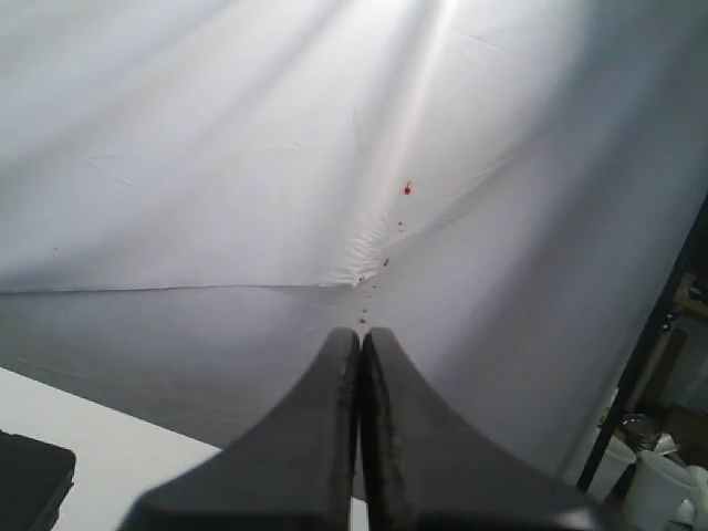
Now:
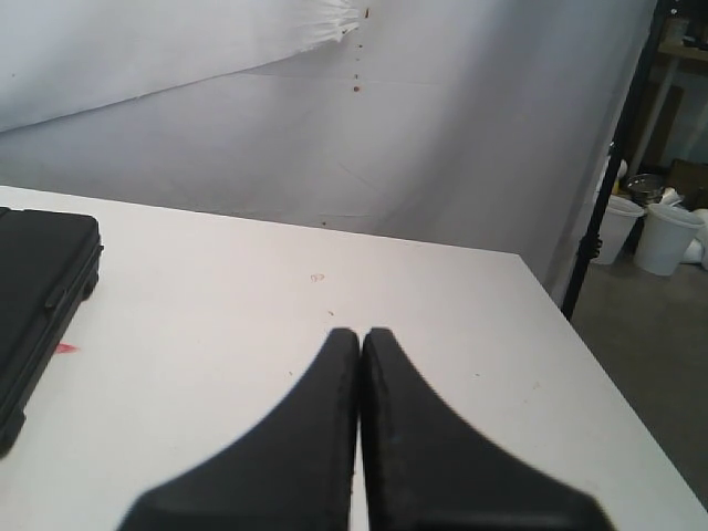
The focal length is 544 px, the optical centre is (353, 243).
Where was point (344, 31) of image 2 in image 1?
[361, 278]
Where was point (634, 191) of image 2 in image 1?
[629, 432]
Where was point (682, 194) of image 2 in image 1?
[678, 442]
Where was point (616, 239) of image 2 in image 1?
[607, 481]
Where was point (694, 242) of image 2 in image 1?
[686, 502]
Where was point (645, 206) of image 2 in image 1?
[638, 452]
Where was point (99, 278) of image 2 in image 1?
[59, 517]
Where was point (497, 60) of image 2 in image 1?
[496, 325]
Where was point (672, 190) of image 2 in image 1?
[668, 437]
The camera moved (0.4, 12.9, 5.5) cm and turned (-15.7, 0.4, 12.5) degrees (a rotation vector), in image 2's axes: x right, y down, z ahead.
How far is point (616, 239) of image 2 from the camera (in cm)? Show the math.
Same point in image 1: (607, 481)
Lens distortion: small
Corrected for the turn = (607, 481) rotated by (15.7, -0.4, -12.5) degrees = (614, 265)
Parallax in y = 265 - 239 = 26 px
Pixels from centre = 265 - 243 = 22 px
Depth = (focal length * move down - pixels from centre * move ahead) / parallax = (544 * 12.9 - 22 * 5.5) / 26 = (7017.6 - 121) / 26 = 6896.6 / 26 = 265.3 cm
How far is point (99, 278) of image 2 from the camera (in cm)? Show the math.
Same point in image 1: (59, 517)
Lens distortion: small
Corrected for the turn = (59, 517) rotated by (15.7, -0.4, -12.5) degrees = (129, 400)
Parallax in y = 400 - 278 = 122 px
Pixels from centre = 400 - 243 = 157 px
Depth = (focal length * move down - pixels from centre * move ahead) / parallax = (544 * 12.9 - 157 * 5.5) / 122 = (7017.6 - 863.5) / 122 = 6154.1 / 122 = 50.4 cm
